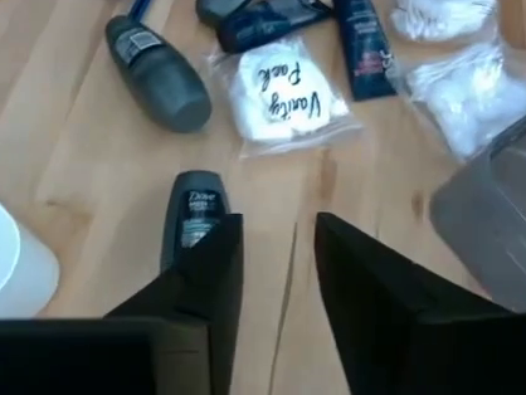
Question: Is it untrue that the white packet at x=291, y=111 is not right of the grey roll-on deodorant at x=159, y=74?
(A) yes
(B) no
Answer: A

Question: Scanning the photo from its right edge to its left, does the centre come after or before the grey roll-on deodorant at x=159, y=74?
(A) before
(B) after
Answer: A

